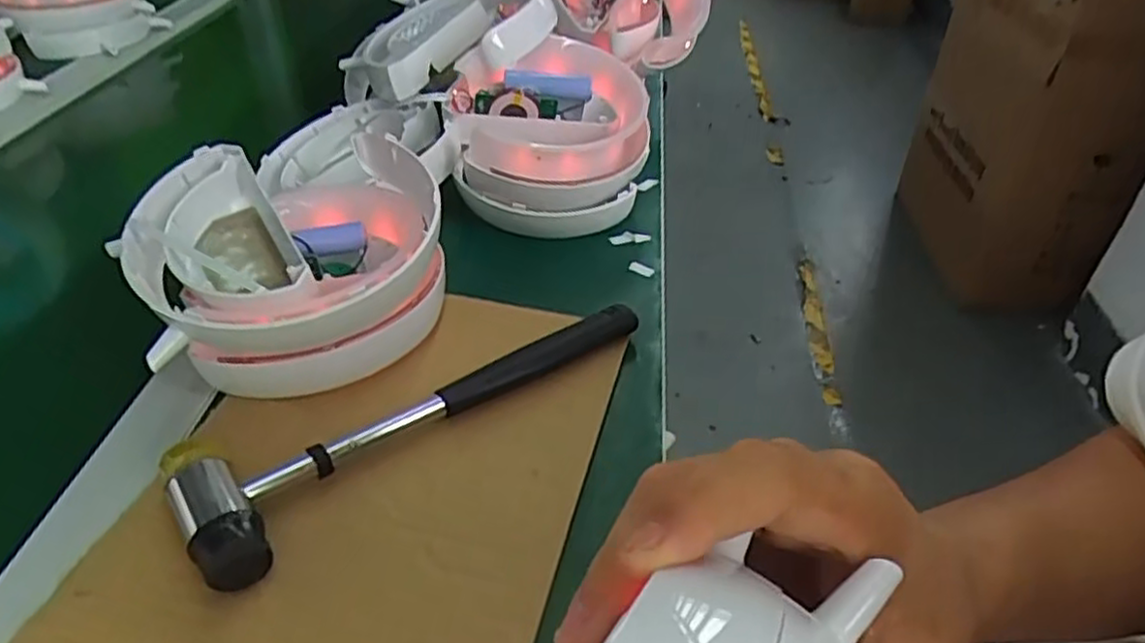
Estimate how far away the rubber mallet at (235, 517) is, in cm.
38.6
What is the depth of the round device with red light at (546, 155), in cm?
55.4
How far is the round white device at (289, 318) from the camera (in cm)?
43.2
